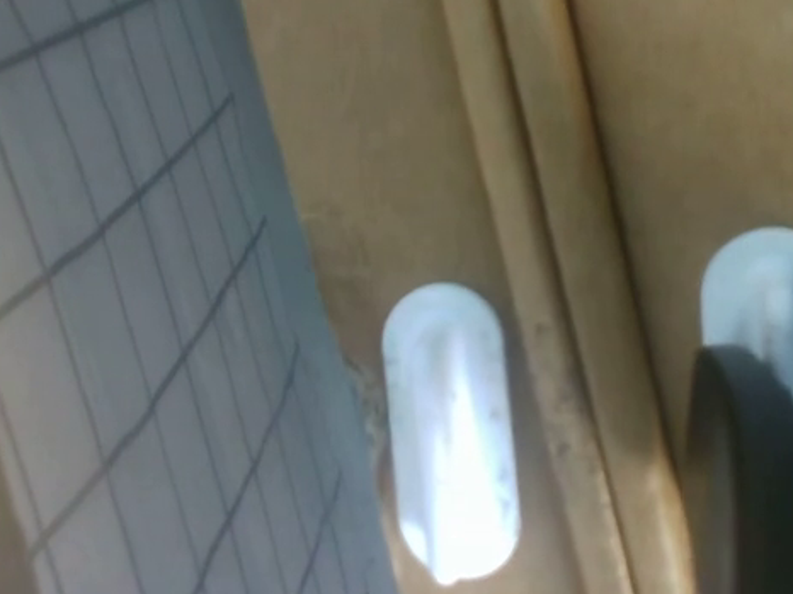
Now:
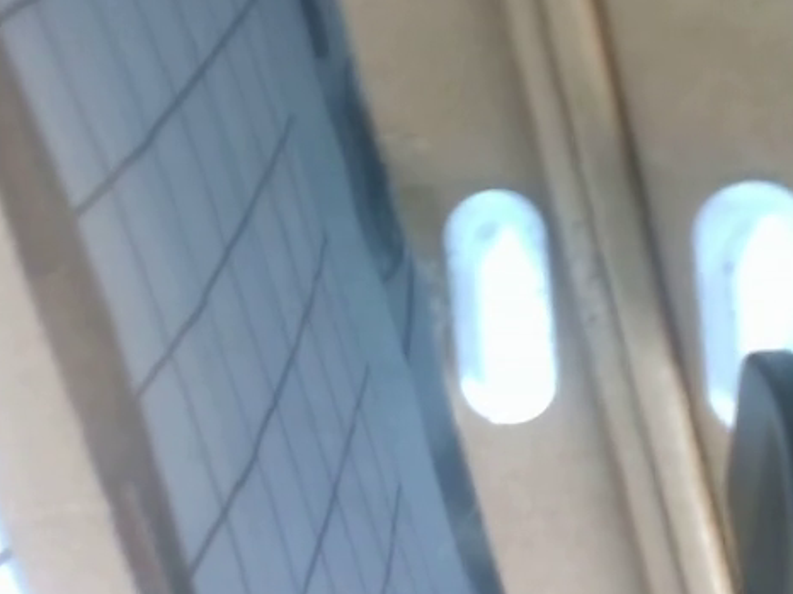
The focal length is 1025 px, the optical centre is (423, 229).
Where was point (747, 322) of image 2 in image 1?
hidden
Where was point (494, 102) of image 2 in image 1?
[441, 176]
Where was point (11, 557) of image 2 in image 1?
out of view
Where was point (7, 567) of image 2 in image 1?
out of view
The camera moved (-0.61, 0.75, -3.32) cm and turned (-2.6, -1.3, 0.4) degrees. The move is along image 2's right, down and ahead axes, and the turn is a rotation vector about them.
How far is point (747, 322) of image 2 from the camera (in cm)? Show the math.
Same point in image 1: hidden, so can't triangulate
Estimated depth ≈ 14.9 cm
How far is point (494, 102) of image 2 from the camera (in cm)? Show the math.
Same point in image 1: (441, 176)
Lens distortion: small
With the camera's turn undone = (441, 176) rotated by (2.6, 1.3, -0.4) degrees = (464, 129)
Parallax in x = 464 - 494 = -30 px
Pixels from centre = 464 - 423 = 41 px
Depth = (focal length × move right - pixels from centre × move ahead) / parallax = (1025 × (-0.61) - 41 × (-3.32)) / (-30) = (-625.25 - (-136.12)) / (-30) = -489.13 / (-30) = 16.3 cm
